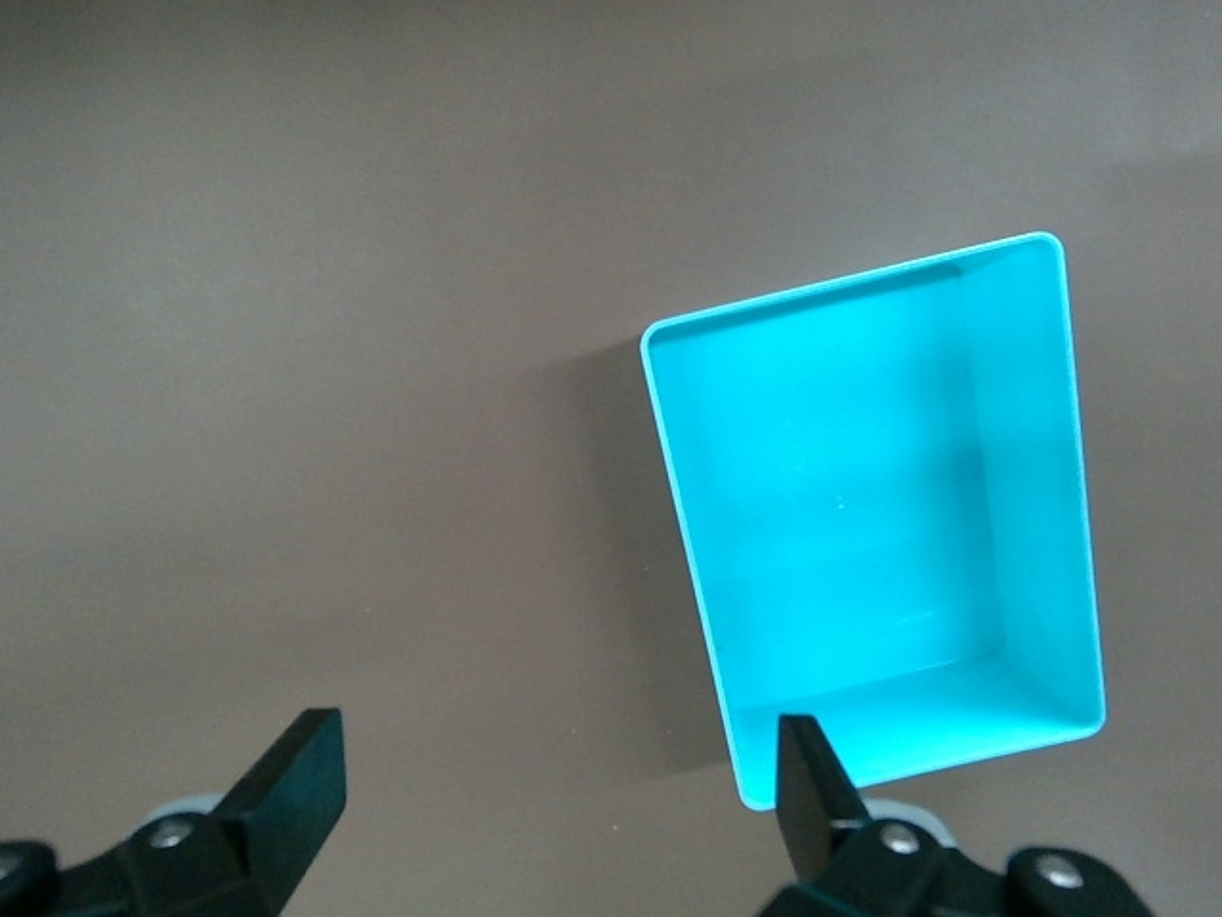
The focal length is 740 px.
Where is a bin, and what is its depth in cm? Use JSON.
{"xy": [860, 535], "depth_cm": 54.2}
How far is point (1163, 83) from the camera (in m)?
0.484
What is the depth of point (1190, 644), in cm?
56.8
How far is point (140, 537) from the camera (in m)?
0.528
